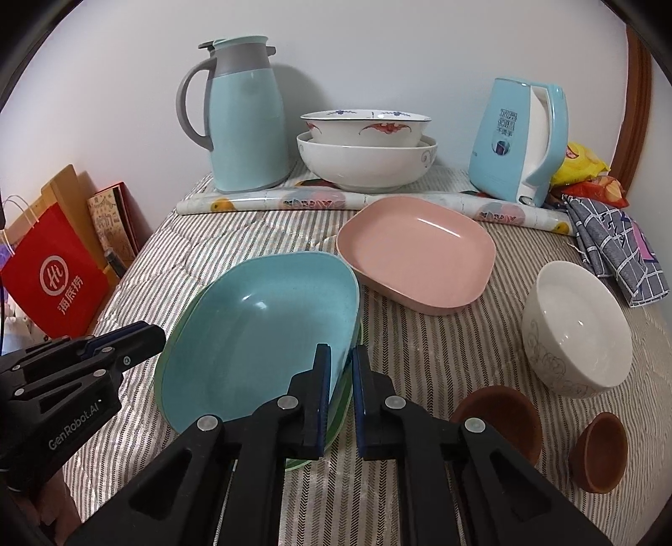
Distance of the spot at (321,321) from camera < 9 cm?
no
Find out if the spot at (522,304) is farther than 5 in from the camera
yes
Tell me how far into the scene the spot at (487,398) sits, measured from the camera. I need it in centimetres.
13.3 cm
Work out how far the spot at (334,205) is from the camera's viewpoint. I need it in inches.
11.8 in
